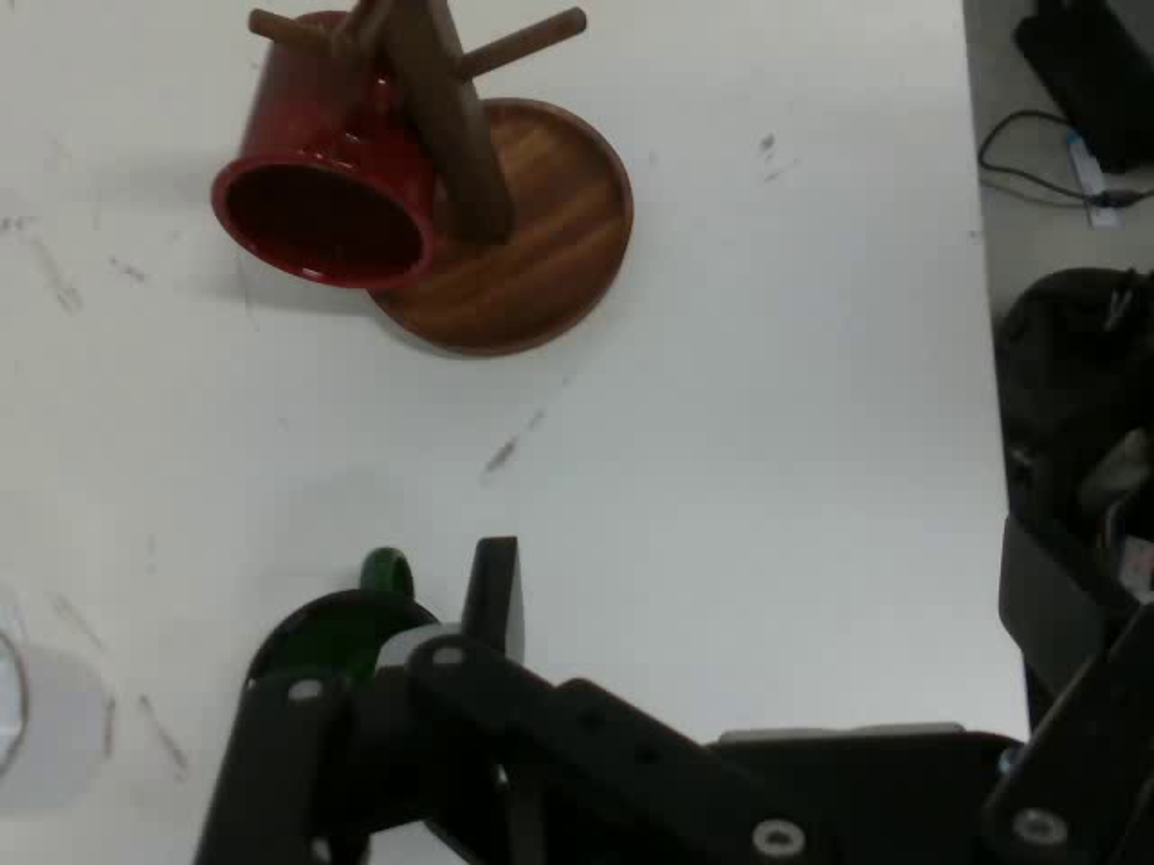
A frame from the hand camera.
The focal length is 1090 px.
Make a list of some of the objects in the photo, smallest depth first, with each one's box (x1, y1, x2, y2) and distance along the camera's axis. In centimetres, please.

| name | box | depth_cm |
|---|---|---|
| red mug | [213, 45, 436, 292] | 55.0 |
| wooden mug holder | [249, 0, 633, 355] | 56.5 |

